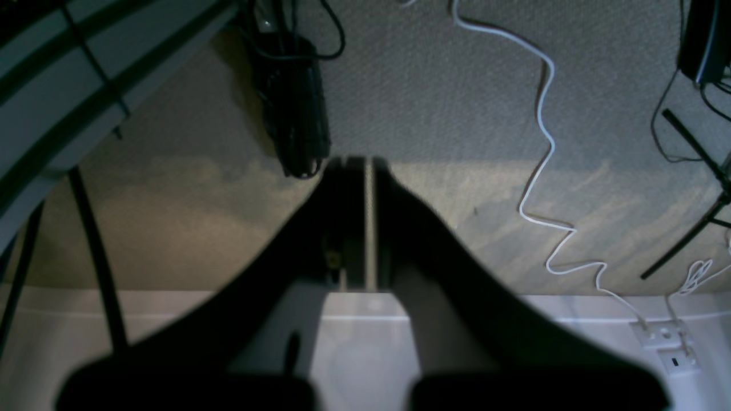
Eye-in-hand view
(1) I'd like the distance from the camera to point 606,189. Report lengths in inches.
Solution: Somewhere near 32.6 in.
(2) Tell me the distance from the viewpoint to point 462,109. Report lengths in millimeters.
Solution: Somewhere near 656 mm.
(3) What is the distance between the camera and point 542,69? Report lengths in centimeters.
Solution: 60.5 cm.
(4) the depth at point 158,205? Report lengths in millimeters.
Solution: Depth: 822 mm.
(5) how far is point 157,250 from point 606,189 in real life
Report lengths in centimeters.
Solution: Looks like 128.6 cm.
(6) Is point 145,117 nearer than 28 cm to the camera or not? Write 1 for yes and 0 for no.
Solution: 0
